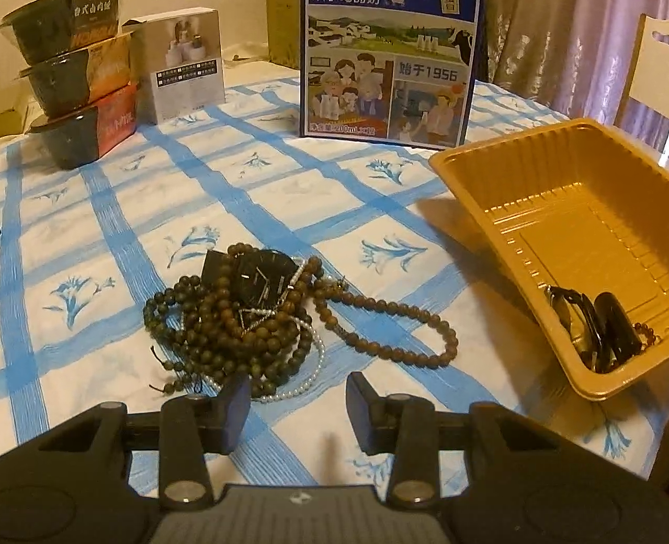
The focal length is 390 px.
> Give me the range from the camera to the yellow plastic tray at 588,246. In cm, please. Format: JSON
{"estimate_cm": 31.0}
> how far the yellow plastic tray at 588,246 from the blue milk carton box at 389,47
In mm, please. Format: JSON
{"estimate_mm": 324}
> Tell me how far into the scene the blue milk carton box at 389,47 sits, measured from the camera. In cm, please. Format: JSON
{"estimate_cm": 42.6}
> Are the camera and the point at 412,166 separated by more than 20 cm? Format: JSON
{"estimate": true}
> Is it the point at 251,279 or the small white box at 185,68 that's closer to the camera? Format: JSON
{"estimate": "point at 251,279"}
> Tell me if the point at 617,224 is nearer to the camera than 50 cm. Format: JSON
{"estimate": true}
